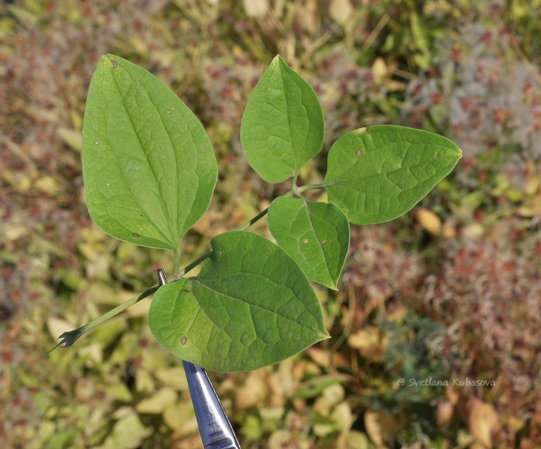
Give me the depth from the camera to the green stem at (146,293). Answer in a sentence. Seen from the camera, the green stem at (146,293) lies at a depth of 7.6 in.
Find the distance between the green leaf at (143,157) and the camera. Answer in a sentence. From the lens, the green leaf at (143,157) is about 8.3 in away.
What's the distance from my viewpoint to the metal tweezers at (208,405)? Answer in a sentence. In camera coordinates, the metal tweezers at (208,405) have a depth of 7.9 in.
